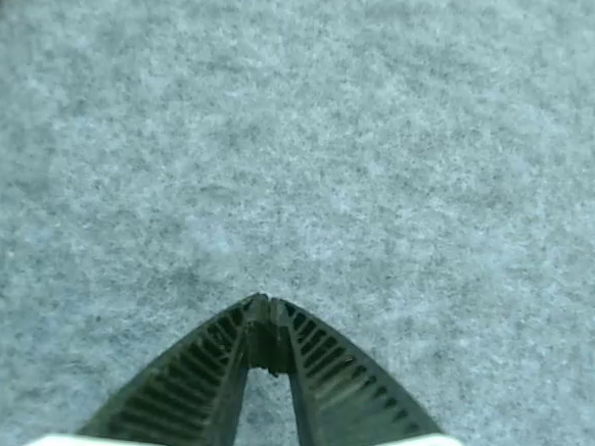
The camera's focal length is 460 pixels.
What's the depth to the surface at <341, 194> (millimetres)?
144
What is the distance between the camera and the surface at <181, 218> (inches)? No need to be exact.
5
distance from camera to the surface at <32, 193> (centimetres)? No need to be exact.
13
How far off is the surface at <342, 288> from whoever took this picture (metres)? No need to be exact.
0.14
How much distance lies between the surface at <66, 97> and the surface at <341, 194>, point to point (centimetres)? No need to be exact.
9
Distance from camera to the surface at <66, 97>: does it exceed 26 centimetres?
no
